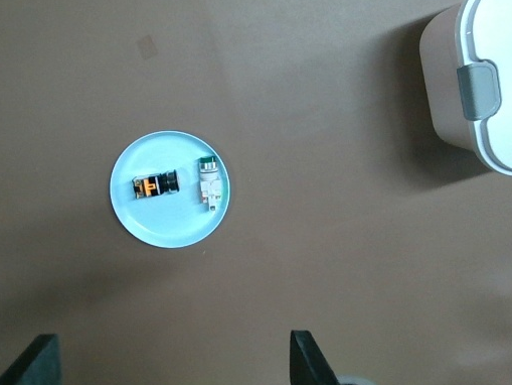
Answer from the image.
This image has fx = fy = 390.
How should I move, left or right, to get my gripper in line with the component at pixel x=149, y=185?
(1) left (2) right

(1) left

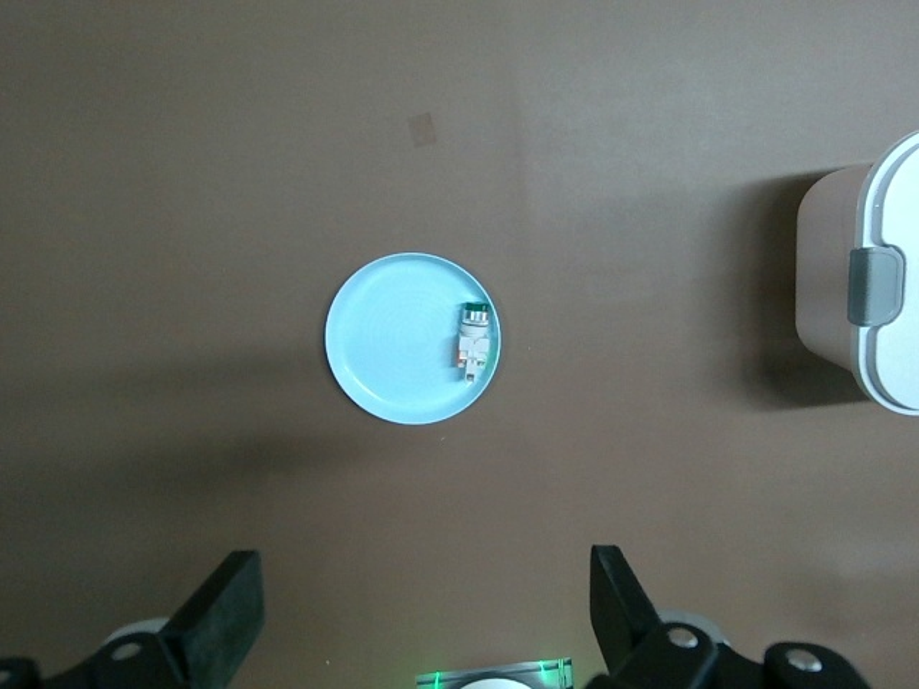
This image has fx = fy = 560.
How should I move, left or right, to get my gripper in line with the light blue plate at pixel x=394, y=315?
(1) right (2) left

(2) left

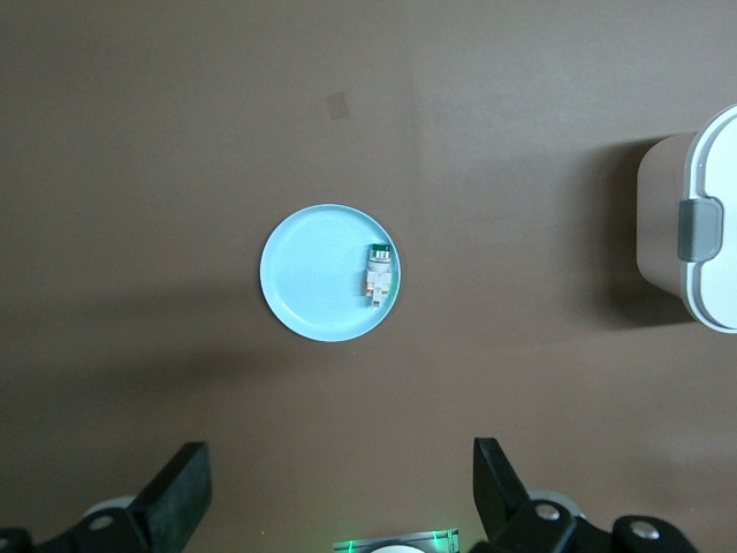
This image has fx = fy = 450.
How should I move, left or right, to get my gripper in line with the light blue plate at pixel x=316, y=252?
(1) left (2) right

(1) left

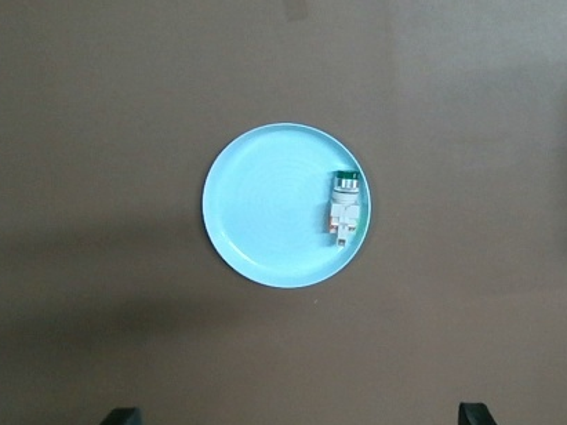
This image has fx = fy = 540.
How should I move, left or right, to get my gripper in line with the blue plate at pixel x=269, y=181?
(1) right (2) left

(2) left

